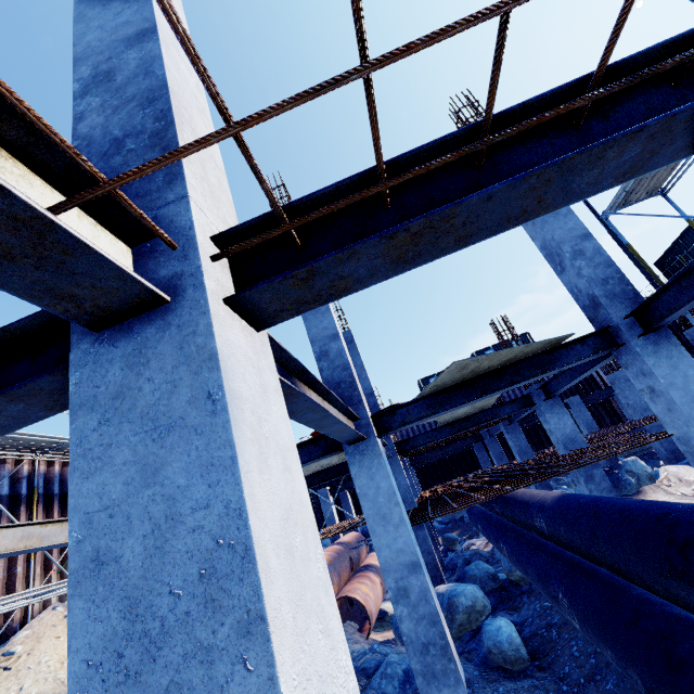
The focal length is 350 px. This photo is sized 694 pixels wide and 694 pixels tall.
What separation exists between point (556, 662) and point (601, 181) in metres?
7.32

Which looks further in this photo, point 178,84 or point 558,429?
point 558,429

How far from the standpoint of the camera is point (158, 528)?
105cm

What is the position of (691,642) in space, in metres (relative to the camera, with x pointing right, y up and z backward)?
(2.14, -1.83, -2.15)

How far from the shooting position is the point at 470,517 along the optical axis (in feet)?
38.7

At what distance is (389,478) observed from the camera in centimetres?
563

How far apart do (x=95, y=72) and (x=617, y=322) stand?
7.14m

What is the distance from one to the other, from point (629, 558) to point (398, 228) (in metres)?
3.15

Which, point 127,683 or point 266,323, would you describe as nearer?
point 127,683

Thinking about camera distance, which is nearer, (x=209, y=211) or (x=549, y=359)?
(x=209, y=211)

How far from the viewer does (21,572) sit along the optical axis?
31.8ft

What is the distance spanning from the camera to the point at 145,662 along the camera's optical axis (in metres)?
0.94

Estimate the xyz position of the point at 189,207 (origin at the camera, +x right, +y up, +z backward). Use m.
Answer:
(-0.69, 0.61, -1.53)

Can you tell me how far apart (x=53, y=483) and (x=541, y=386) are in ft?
51.4

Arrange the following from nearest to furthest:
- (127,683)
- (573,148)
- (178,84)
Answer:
(127,683) < (573,148) < (178,84)

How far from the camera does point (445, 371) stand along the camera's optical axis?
5113 millimetres

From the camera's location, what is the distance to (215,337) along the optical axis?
4.13ft

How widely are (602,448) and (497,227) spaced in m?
7.40

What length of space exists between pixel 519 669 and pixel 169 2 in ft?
28.4

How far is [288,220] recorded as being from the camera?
1.65 m

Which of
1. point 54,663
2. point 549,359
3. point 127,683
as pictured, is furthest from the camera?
point 549,359

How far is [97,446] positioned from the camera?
1201 millimetres

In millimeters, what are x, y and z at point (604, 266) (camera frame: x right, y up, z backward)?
(4540, 1424, -6117)
